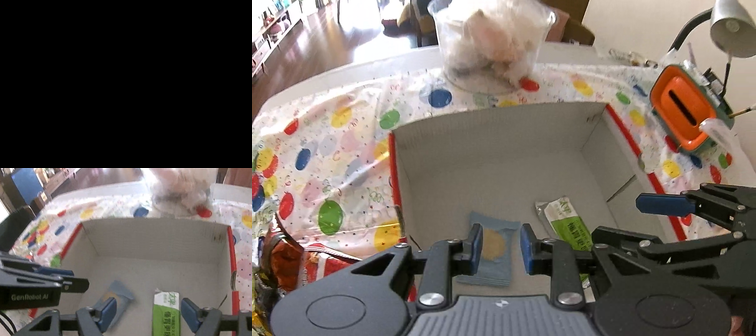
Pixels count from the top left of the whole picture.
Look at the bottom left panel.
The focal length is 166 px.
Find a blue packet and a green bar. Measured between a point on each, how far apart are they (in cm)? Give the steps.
Blue packet: pixel (123, 298), depth ≈ 29.0 cm
Green bar: pixel (166, 321), depth ≈ 25.0 cm
Difference across the image ≈ 8.0 cm
Depth difference = 29.0 − 25.0 = 4.0 cm
Distance = √(difference across the image² + depth difference²) = √(8.0² + 4.0²) = 8.9 cm
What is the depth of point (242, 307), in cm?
25.8
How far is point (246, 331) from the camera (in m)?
0.06
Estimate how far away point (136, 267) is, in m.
0.34
